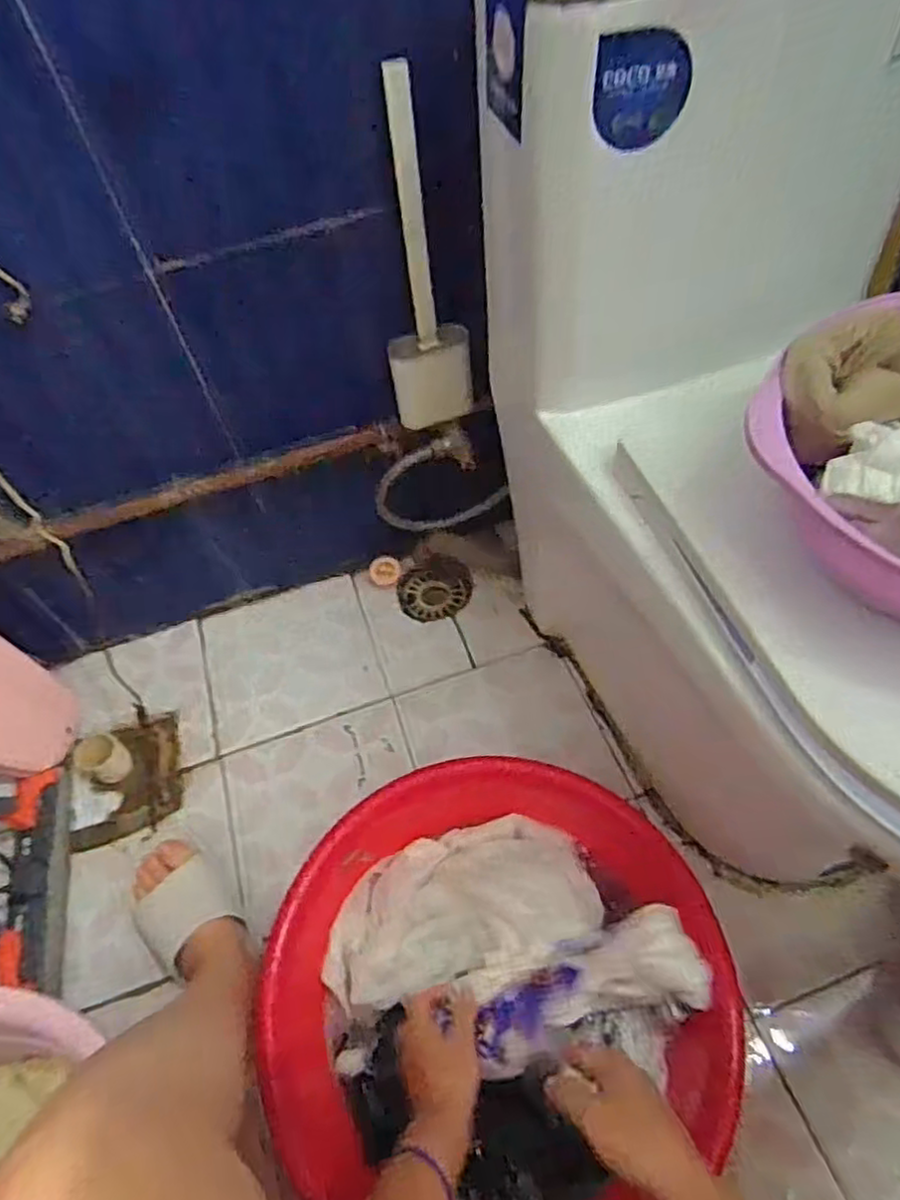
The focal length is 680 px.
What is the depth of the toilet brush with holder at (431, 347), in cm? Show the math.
Endpoints: (402, 57), (435, 426)
True span ~ 39.2 cm
Span in the image = sqrt((435 - 402)**2 + (426 - 57)**2) = 370 px
Depth = focal length * true span / span in the image = 680 * 39.2 / 370 = 72.0 cm
